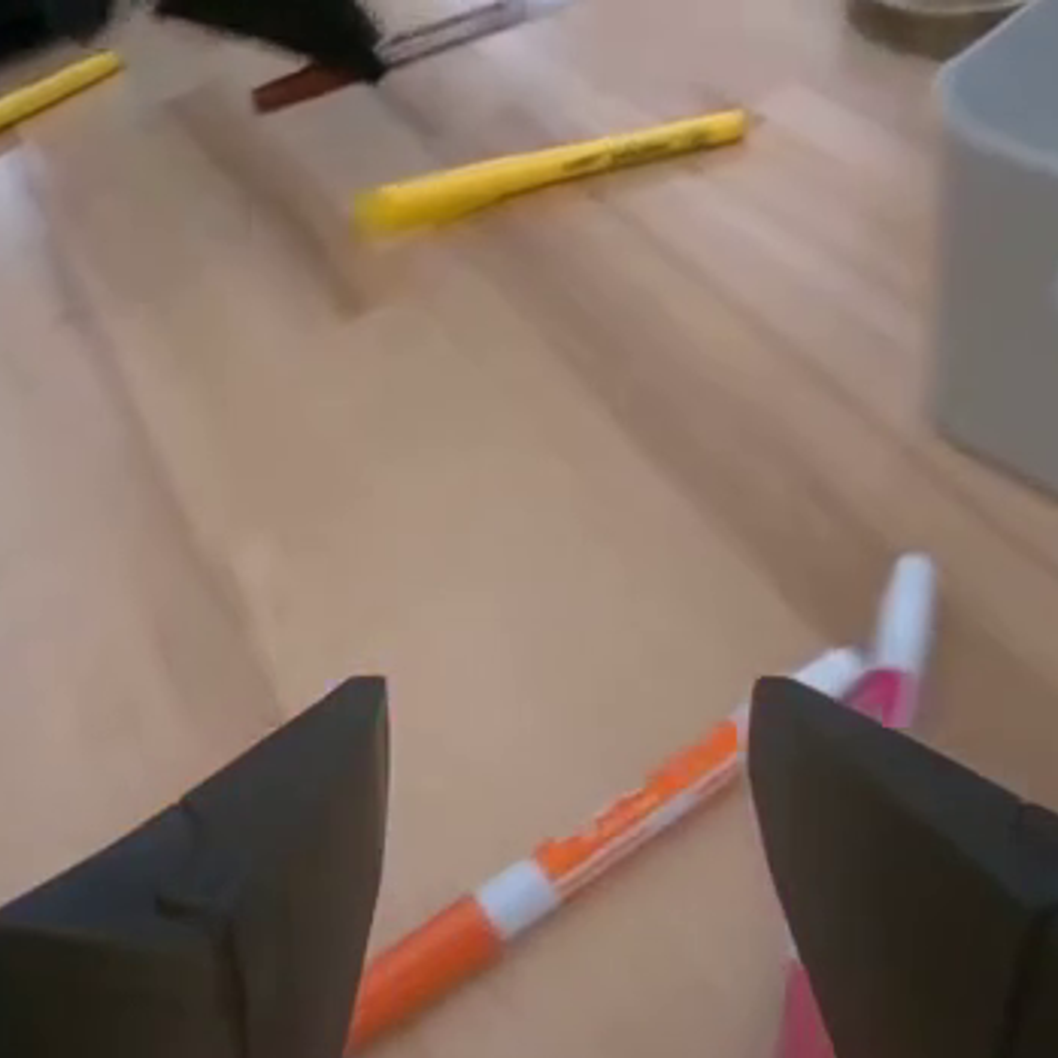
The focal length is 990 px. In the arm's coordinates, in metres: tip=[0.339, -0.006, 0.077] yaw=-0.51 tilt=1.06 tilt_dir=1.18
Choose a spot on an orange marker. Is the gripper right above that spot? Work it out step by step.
Orange marker: pixel (571, 883)
Spot straight below the gripper: (650, 966)
Error right in the picture ≈ -0.014 m
Error up in the picture ≈ 0.016 m
Picture right, in the arm's axes = (cos(yaw), sin(yaw)) = (cos(-0.51), sin(-0.51)) = (0.873, -0.488)
Picture up, in the arm's axes = (-sin(yaw), cos(yaw)) = (0.488, 0.873)
Move = error right × picture right + error up × picture up = -0.014 × (0.873, -0.488) + 0.016 × (0.488, 0.873) = (-0.004, 0.021) m
Goal = tip + move = (0.339, -0.006) + (-0.004, 0.021) = (0.335, 0.015) m
Length of the move = √((-0.004)² + 0.021²) = 0.021 m
Lined up (within 0.02 m)? 0.021 ≥ 0.02, so no
